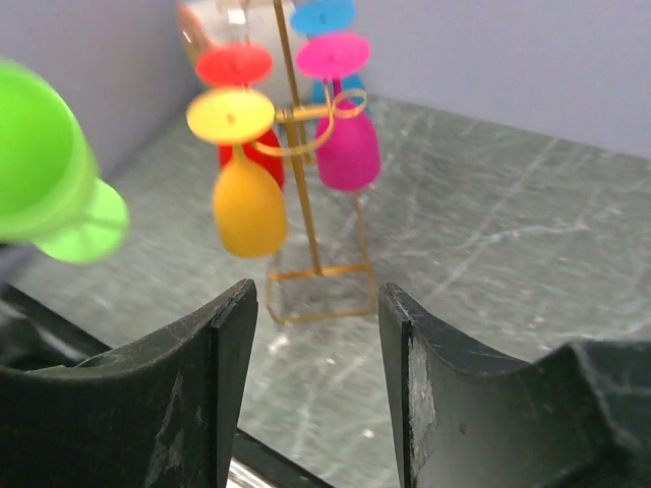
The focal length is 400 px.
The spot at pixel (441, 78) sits 783 millimetres from the camera.
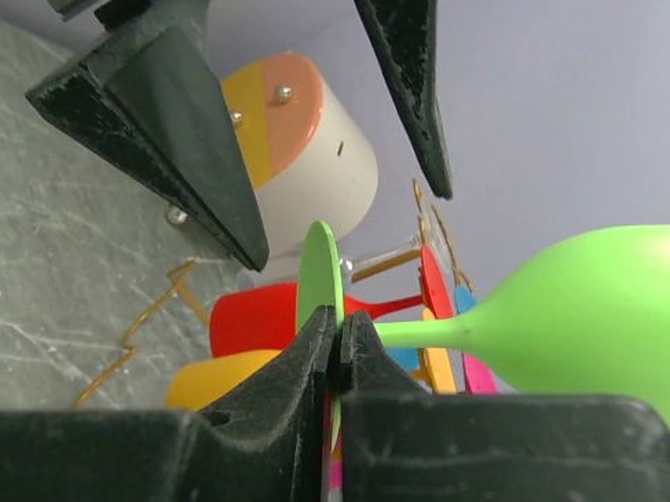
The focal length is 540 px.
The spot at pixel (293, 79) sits 692 millimetres from the camera.
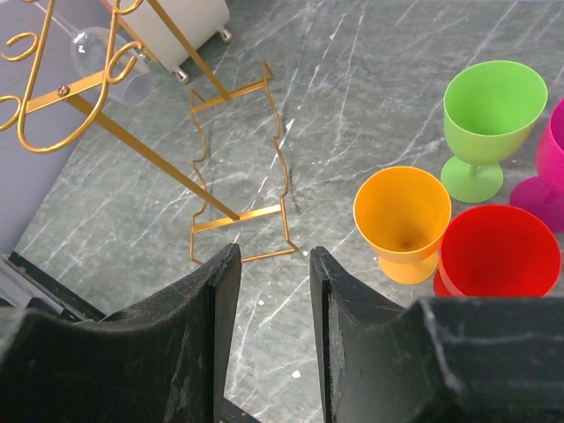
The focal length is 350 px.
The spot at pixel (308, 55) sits 634 millimetres from the camera.
